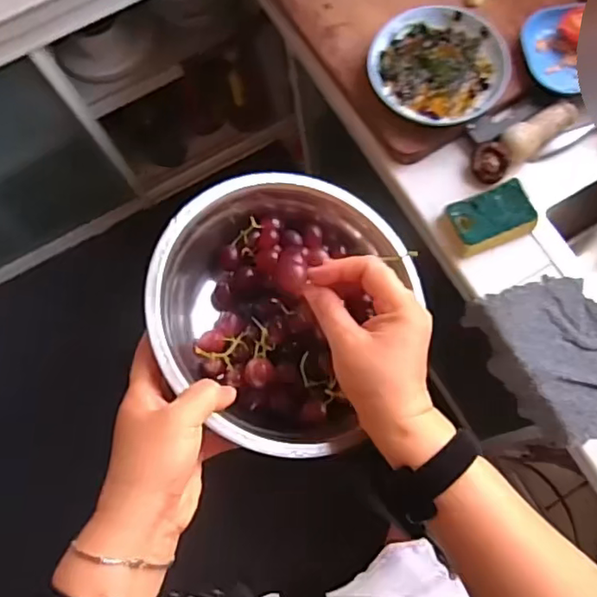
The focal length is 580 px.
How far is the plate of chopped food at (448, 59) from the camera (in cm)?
77.3
